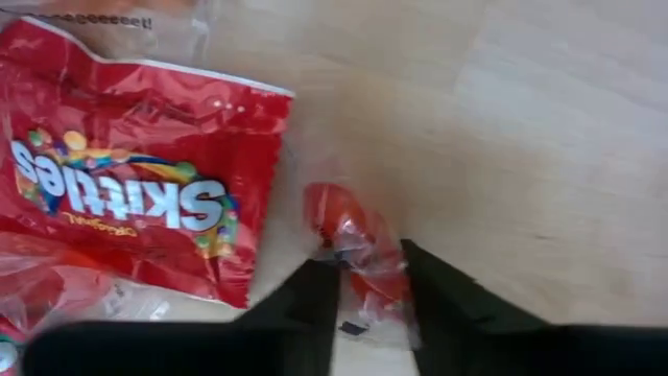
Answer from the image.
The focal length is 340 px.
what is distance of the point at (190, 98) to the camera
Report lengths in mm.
79 millimetres
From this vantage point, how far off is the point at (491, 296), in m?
0.07 metres
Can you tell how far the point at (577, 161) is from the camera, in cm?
10 centimetres
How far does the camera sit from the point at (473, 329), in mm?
57 millimetres
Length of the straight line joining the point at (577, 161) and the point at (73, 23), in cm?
14 centimetres
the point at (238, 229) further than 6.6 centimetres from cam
yes
